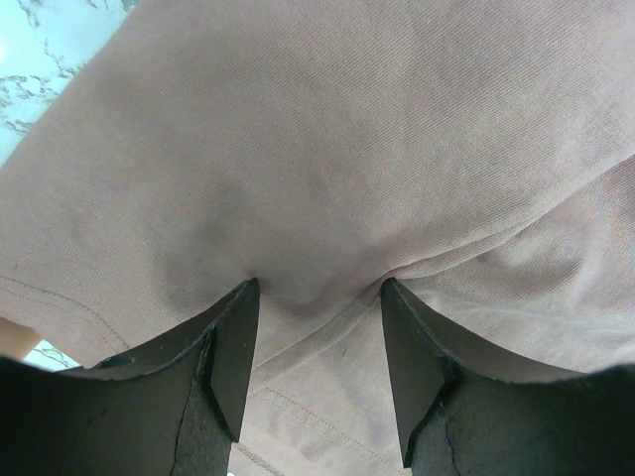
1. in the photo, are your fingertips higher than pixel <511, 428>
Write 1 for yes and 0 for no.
1
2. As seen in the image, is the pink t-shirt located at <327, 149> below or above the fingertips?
above
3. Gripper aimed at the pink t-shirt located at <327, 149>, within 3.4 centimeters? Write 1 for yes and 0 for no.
0
